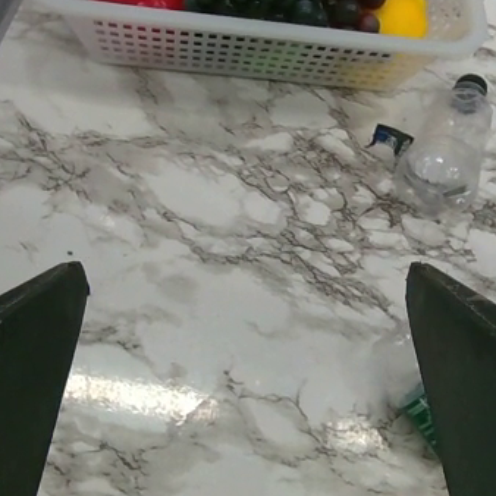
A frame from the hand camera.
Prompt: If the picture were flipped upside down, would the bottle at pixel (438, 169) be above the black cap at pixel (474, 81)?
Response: Yes

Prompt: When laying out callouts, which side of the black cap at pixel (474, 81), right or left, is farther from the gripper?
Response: Right

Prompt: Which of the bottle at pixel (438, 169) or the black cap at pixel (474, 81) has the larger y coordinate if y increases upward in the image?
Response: The black cap

